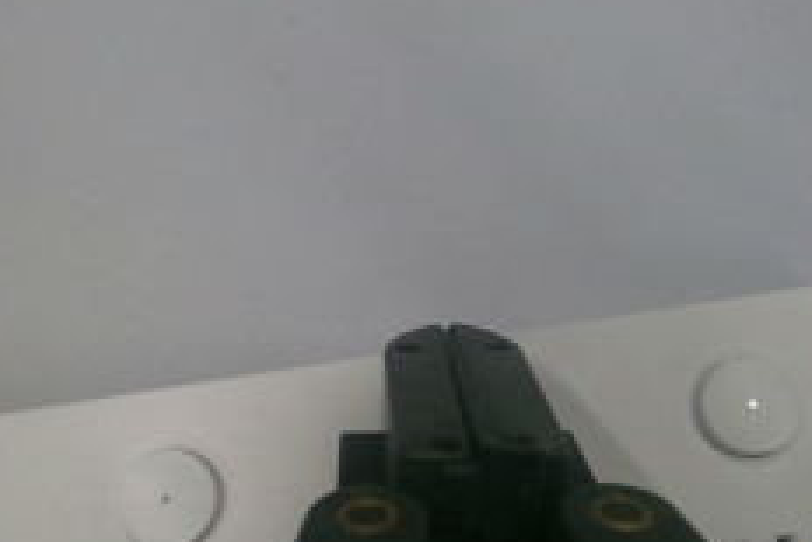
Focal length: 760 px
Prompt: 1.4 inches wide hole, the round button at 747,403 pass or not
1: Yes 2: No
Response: 1

